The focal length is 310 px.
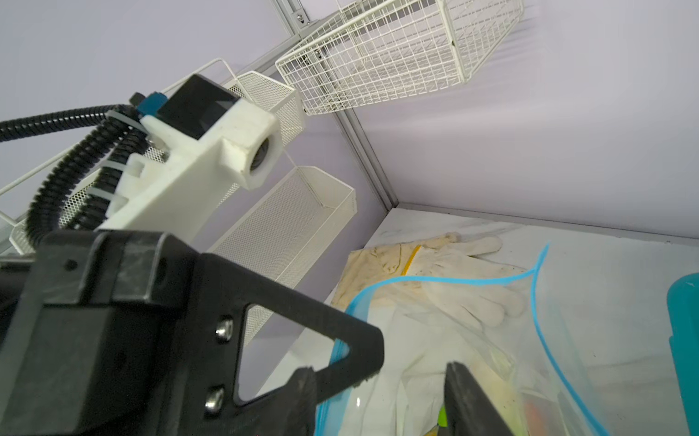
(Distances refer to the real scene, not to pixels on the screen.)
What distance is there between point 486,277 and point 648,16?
35.1 cm

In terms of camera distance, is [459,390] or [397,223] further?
[397,223]

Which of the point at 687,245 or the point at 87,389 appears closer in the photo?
the point at 87,389

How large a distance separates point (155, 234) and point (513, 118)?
0.475 m

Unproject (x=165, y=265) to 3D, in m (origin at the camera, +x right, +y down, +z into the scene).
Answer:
(-0.055, 0.013, 0.100)

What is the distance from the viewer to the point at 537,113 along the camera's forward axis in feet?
1.340

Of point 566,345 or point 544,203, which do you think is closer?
point 566,345

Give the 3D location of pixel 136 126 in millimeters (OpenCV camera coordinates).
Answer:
(-100, -41, 156)

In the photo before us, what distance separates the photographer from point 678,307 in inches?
9.67

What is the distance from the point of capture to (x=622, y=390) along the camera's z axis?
0.312 m

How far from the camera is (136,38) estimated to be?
44.4 centimetres

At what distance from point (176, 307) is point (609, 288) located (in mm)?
483

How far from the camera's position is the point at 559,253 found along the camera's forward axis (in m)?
0.446

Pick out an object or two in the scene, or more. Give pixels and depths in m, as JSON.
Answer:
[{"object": "zipper", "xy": [537, 324], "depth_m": 0.380}]

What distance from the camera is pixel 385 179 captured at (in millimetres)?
751

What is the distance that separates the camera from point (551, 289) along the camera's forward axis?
0.419 m

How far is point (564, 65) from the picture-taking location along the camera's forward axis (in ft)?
1.139

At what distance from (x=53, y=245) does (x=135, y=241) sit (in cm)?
1.7
